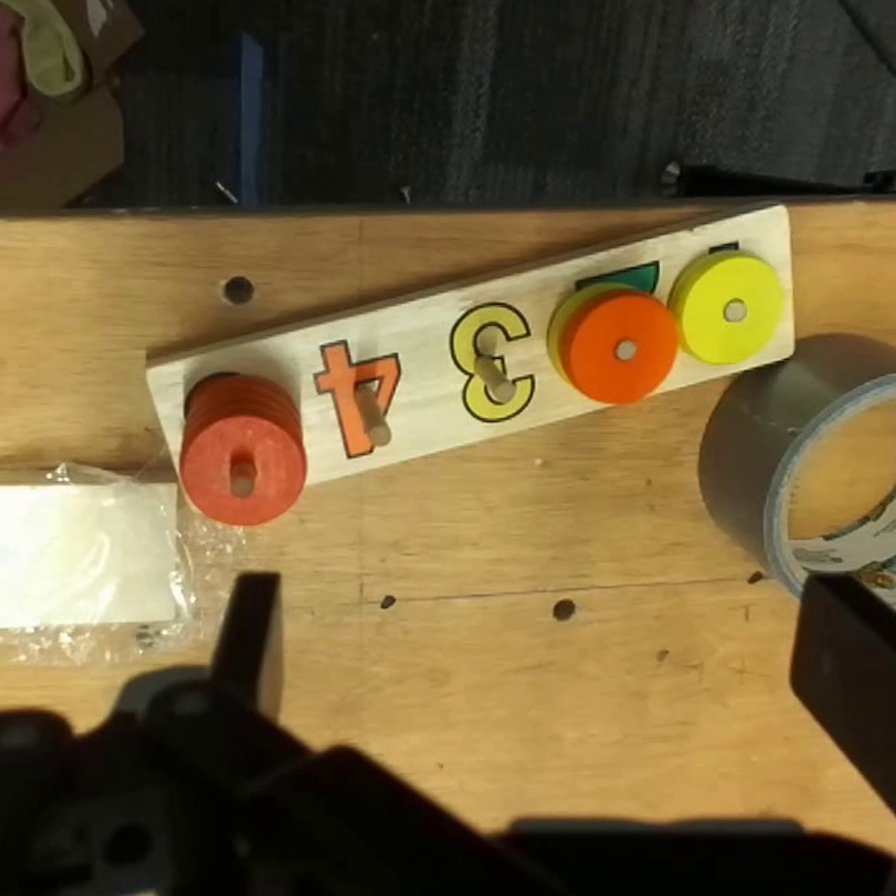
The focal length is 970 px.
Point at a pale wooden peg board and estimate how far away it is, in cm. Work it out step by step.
Position in the image: (405, 325)
Endpoints: (464, 282), (502, 434)
Size in the image = sqrt((502 - 464)**2 + (434 - 282)**2) = 157 px
Actual size ~ 5.3 cm
Distance from the camera = focal length * actual size / size in the image = 970 * 5.3 / 157 = 32.7 cm
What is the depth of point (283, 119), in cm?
112.2
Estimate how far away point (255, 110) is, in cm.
111.4
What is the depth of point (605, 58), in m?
1.141
